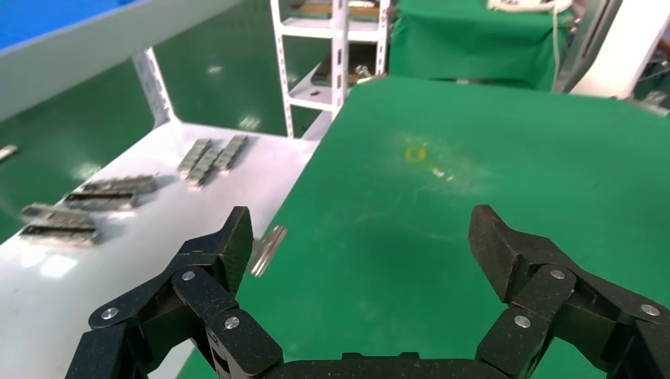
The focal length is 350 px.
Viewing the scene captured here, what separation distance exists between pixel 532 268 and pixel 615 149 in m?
0.579

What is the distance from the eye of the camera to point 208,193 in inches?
25.49

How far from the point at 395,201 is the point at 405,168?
73 mm

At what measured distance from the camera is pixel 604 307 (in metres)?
0.096

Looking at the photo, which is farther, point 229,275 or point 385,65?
point 385,65

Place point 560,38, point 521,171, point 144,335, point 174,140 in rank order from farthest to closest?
point 560,38 > point 174,140 > point 521,171 > point 144,335

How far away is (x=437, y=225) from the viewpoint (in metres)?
0.429

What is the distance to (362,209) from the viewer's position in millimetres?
451

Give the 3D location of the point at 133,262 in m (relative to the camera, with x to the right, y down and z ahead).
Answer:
(-0.315, 0.107, 0.532)

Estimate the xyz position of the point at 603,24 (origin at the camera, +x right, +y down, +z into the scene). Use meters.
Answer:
(1.134, -0.717, 1.445)

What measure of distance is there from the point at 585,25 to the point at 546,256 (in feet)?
6.332

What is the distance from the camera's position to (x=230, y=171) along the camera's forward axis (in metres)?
0.698

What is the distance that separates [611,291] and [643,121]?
0.705 m

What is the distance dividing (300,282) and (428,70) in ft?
3.731

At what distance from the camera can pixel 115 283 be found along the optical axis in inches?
19.89

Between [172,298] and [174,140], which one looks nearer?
[172,298]

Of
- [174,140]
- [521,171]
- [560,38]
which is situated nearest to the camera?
[521,171]

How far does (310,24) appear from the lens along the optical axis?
4.595 ft

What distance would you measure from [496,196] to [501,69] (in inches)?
38.40

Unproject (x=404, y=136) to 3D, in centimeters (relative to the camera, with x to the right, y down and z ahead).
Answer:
(11.3, -9.4, 57.2)

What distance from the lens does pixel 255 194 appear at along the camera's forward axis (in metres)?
0.643

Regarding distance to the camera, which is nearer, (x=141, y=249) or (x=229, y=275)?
(x=229, y=275)

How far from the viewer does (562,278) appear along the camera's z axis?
0.103 m
